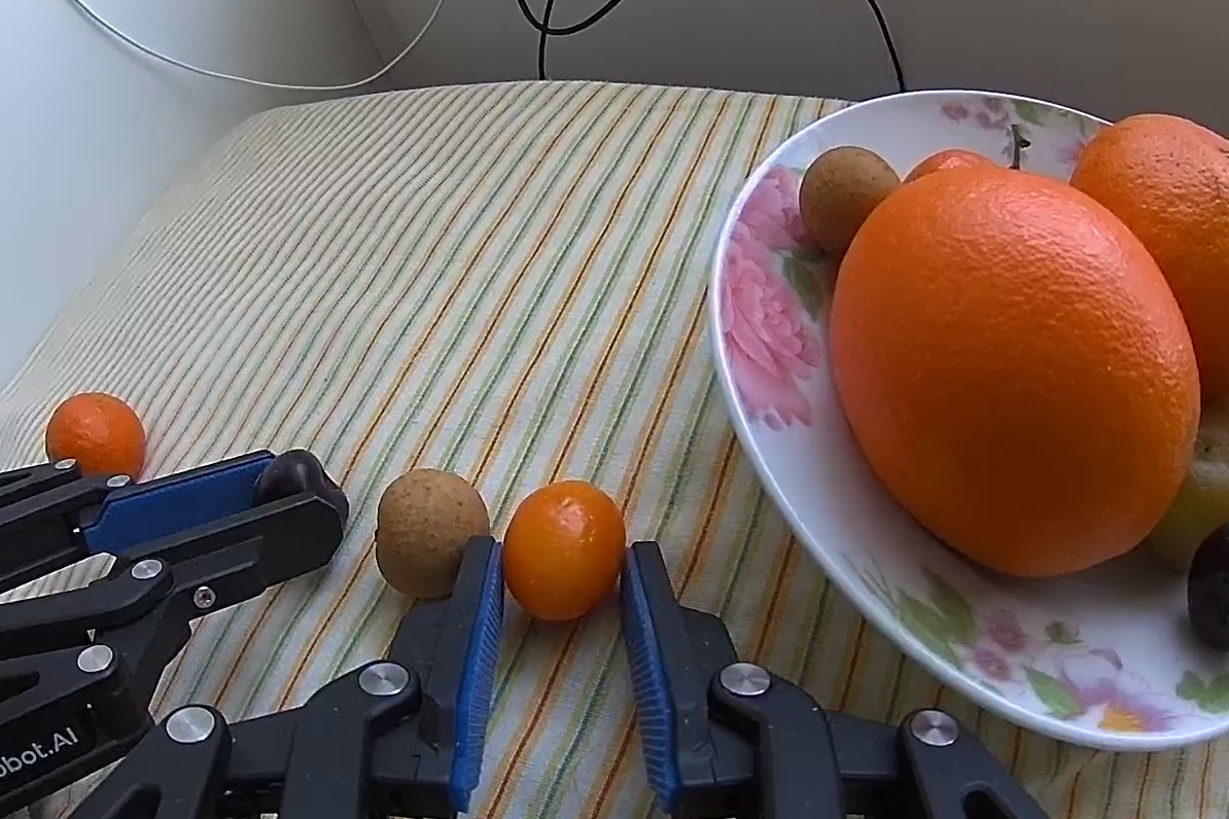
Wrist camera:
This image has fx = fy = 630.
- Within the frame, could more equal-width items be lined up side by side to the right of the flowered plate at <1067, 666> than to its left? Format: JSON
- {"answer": "no"}
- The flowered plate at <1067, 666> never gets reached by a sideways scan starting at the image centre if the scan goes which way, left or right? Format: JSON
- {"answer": "left"}
